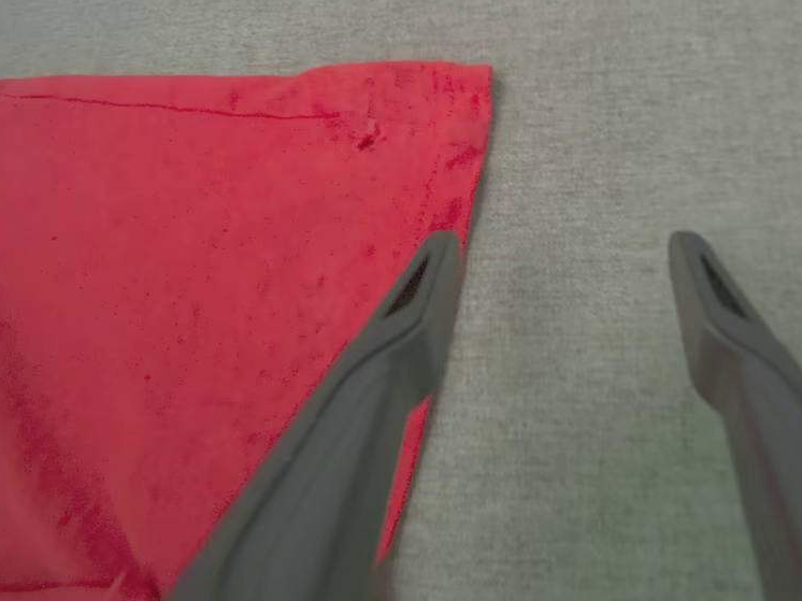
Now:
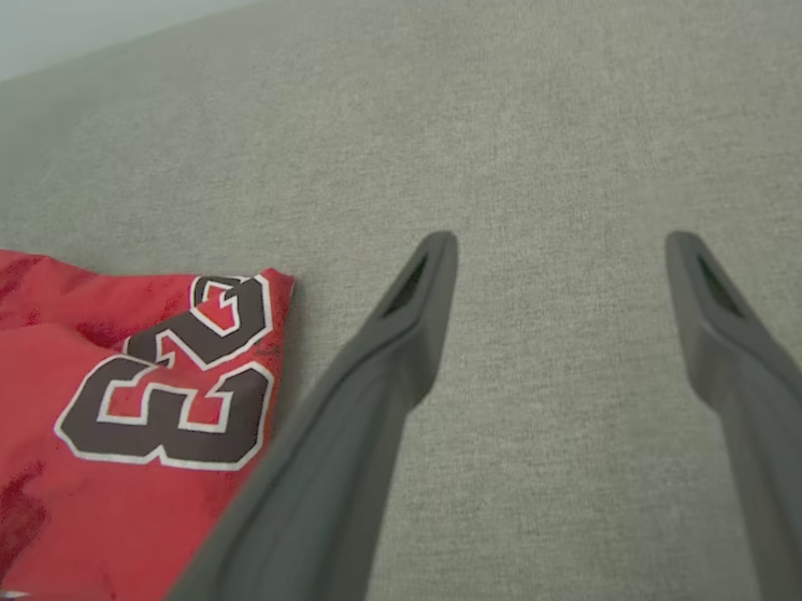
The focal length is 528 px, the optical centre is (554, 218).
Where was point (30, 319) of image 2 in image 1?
out of view
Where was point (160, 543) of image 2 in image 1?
out of view
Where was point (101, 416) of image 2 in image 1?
out of view
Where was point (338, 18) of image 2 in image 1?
out of view
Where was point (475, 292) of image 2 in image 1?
[424, 494]
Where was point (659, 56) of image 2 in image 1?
out of view
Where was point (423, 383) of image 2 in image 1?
on the gripper
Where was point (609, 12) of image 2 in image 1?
out of view
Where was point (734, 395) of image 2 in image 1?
on the gripper
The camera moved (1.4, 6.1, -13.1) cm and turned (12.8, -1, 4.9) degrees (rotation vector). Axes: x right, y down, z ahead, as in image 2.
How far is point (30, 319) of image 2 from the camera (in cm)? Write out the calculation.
Match in image 1: out of view, so can't triangulate
Depth ≈ 26.6 cm
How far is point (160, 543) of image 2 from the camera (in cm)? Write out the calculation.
Match in image 1: out of view, so can't triangulate
Depth ≈ 19.2 cm
